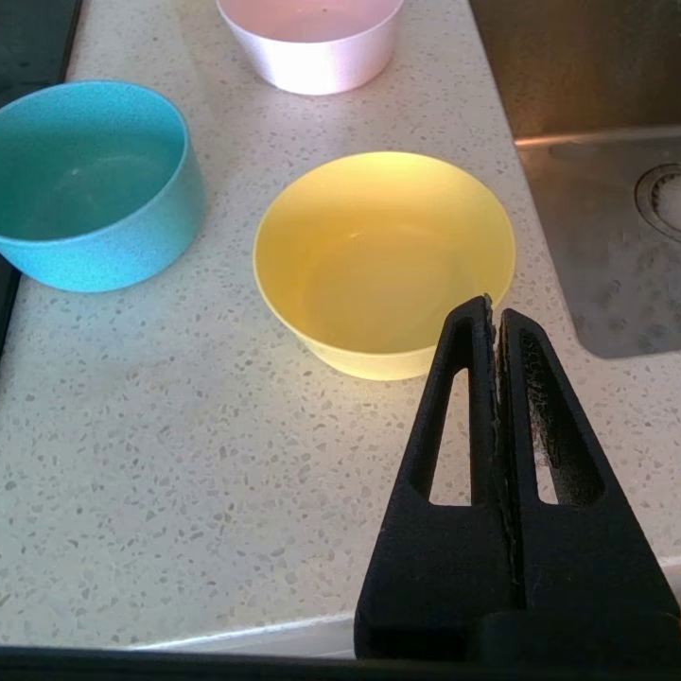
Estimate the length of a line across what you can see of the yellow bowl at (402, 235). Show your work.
Actual size ≈ 11.9 cm
Opposite edges: (297, 336), (468, 173)
Size in the image = √((468 - 297)² + (336 - 173)²) = 236 px
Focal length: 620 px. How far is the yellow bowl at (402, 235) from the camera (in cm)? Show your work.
Depth = focal length × actual size / size in the image = 620 × 11.9 / 236 = 31.3 cm
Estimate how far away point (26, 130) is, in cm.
33.2
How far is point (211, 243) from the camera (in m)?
0.34
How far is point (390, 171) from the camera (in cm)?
32.5
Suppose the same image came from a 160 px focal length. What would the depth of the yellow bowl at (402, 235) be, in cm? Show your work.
Depth = focal length × actual size / size in the image = 160 × 11.9 / 236 = 8.1 cm
